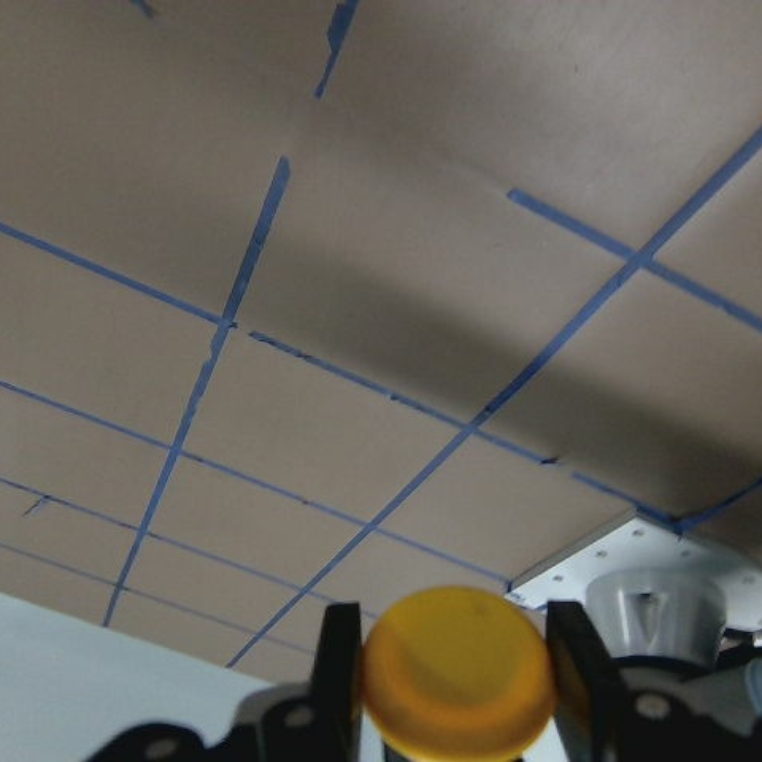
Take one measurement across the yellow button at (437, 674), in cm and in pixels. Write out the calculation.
Actual span ≈ 3.5 cm
Edges: (362, 674), (550, 674)
Span in the image = 550 - 362 = 188 px
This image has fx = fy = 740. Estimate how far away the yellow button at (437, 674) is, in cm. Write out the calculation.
Depth = focal length · actual span / span in the image = 740 · 3.5 / 188 = 13.8 cm
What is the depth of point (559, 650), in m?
0.143
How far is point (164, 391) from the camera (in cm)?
72.0
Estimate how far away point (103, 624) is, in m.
1.302
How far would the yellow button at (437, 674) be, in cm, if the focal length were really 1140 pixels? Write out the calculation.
Depth = focal length · actual span / span in the image = 1140 · 3.5 / 188 = 21.2 cm
